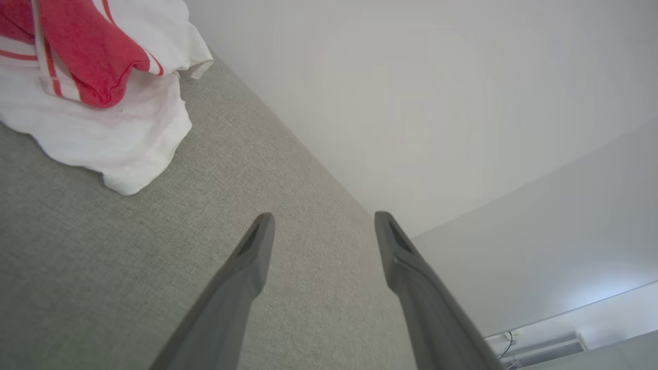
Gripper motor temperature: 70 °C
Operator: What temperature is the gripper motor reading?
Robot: 70 °C
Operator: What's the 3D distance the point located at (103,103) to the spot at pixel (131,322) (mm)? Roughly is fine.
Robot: 141 millimeters
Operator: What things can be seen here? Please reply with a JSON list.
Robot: ["red and white cloth", "two gripper fingers", "grey surface", "pale walls or panels", "dark thin cable"]
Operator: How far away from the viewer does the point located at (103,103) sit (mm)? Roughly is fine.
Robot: 166 millimeters
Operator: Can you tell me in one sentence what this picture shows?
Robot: A gripper's two dark fingers reach over a plain grey surface, with red and white cloth bunched at the upper left and pale walls or panels to the right.
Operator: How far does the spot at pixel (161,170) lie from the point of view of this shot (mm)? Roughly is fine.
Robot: 183 millimeters
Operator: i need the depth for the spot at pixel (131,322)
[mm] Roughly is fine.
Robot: 134 millimeters
